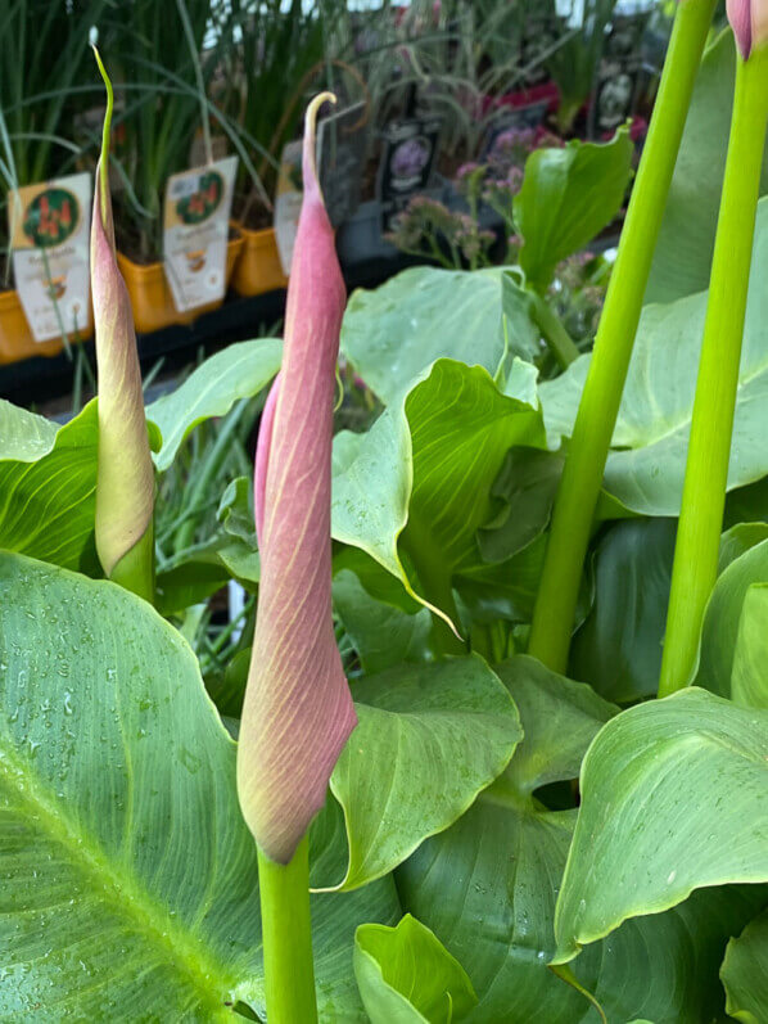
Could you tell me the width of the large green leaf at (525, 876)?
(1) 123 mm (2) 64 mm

1

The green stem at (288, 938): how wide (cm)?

1.3 cm

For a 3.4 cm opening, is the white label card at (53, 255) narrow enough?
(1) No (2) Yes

1

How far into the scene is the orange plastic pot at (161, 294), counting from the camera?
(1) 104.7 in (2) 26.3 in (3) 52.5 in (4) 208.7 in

3

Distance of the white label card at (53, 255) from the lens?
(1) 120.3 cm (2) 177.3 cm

1

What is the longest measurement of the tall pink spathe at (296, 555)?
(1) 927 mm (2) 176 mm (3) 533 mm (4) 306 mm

2

